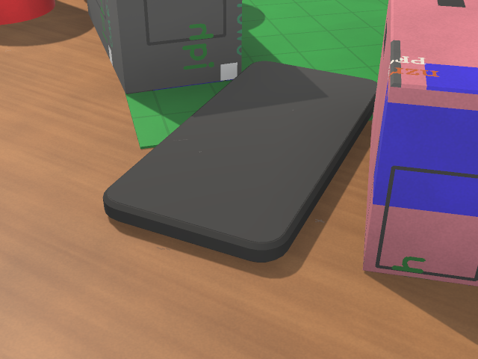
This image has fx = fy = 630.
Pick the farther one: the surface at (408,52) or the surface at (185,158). The surface at (185,158), it's more distant.
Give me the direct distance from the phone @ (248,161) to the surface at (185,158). That's roughly 2.5cm.
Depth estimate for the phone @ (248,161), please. About 24.7cm.
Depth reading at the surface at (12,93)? Roughly 31.9cm from the viewpoint.
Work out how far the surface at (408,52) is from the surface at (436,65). About 1.1cm, straight-line.
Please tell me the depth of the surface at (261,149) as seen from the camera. Depth: 25.5cm.
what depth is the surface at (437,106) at The depth is 17.1cm.
